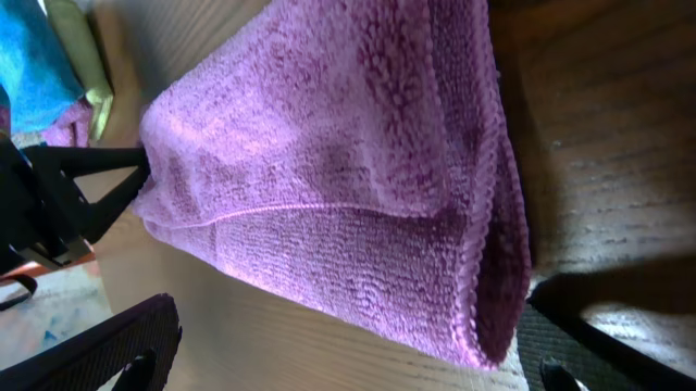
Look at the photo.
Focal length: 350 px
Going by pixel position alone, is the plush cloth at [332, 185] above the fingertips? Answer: yes
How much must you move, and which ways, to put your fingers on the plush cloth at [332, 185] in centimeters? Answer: 0.4 left, then 3.0 up, then 2.6 forward
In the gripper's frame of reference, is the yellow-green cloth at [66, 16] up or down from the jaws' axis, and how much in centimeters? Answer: 8.7 up
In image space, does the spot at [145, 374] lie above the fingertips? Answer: no
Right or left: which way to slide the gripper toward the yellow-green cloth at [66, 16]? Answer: left
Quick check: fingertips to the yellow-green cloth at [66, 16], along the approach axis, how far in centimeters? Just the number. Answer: 31.0
